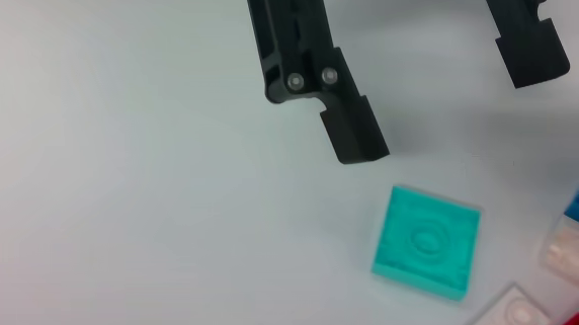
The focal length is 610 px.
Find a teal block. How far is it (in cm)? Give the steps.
Position in the image: (426, 242)
Endpoints: (382, 229), (473, 256)
Apparent size = √((473 − 382)² + (256 − 229)²) = 95 px
Physical size ≈ 3.2 cm
Distance from the camera = focal length × physical size / apparent size = 610 × 3.2 / 95 = 20.5 cm
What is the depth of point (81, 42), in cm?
28.0
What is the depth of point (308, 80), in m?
0.171
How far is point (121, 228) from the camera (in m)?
0.230
